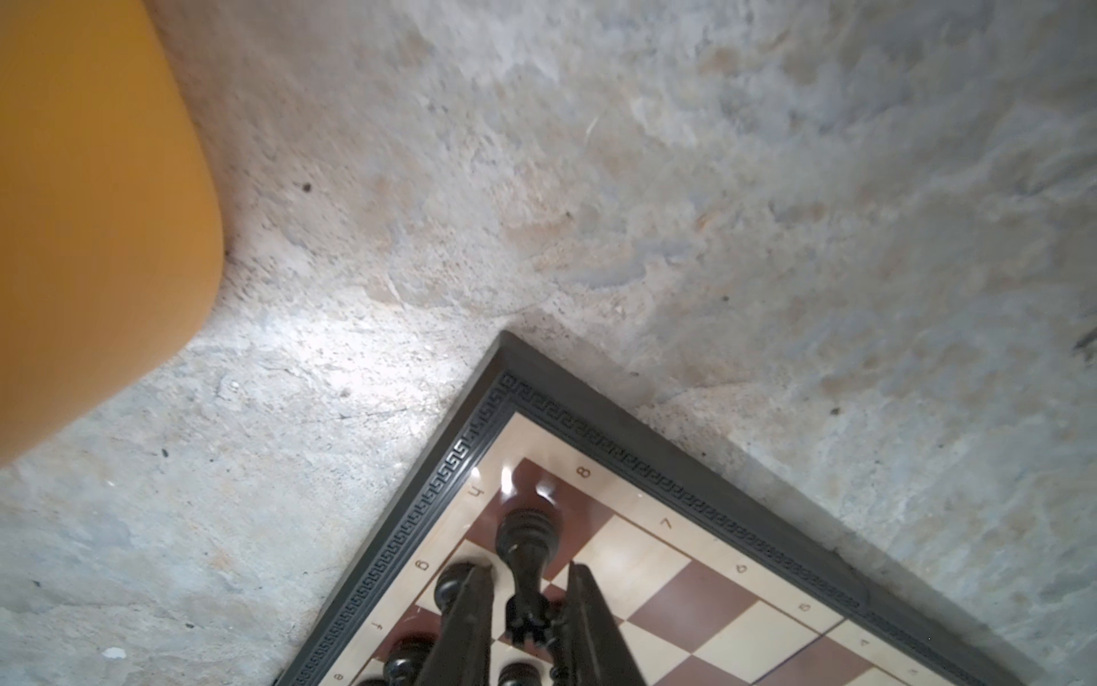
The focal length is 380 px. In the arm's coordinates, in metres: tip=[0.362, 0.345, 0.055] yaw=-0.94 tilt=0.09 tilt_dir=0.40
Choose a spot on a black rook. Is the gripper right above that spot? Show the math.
Black rook: pixel (528, 529)
Spot straight below the gripper: (524, 590)
Gap right in the picture ≈ 0.002 m
Gap up in the picture ≈ 0.006 m
Picture right, in the arm's axes = (cos(yaw), sin(yaw)) = (cos(-0.94), sin(-0.94)) = (0.590, -0.808)
Picture up, in the arm's axes = (-sin(yaw), cos(yaw)) = (0.808, 0.590)
Move = gap right * picture right + gap up * picture up = 0.002 * (0.590, -0.808) + 0.006 * (0.808, 0.590) = (0.006, 0.002) m
Target = tip + move = (0.362, 0.345) + (0.006, 0.002) = (0.368, 0.347) m
Distance to move = sqrt(0.006^2 + 0.002^2) = 0.006 m
Lined up (within 0.02 m)? 0.006 < 0.02, so yes
